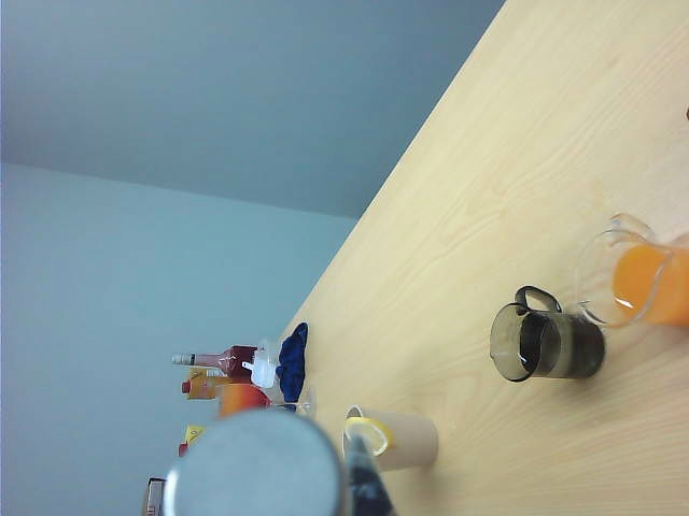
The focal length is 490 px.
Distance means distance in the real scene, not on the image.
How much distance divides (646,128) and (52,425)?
2.345 m

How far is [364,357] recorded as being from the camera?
0.805 metres

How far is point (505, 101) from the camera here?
52.5 centimetres

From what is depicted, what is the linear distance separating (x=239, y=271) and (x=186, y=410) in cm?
74.7

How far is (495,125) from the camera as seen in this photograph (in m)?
0.538

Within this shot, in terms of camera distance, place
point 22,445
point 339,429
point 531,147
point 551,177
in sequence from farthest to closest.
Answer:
point 22,445 > point 339,429 > point 531,147 > point 551,177

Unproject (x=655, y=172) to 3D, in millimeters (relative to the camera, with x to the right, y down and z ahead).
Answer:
(214, -59, 346)

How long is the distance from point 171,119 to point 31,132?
661mm

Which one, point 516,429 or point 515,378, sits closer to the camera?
point 515,378

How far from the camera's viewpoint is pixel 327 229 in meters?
2.945

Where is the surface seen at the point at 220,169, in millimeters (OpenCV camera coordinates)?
(-679, -454, 2550)

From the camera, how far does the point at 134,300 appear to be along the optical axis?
2.364 meters

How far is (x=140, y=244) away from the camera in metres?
2.508

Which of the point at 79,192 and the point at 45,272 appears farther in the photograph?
the point at 79,192

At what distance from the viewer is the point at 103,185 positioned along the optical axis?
2.591 meters

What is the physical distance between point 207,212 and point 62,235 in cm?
70.2

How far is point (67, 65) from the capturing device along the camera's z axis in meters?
1.935

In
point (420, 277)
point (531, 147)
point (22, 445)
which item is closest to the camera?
point (531, 147)

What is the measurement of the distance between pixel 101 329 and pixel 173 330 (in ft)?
1.018

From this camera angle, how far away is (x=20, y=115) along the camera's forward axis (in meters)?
2.161

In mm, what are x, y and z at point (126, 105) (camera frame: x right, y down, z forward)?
(-973, -655, 2136)

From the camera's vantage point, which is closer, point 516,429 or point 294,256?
point 516,429

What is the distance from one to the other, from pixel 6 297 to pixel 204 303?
0.846 meters
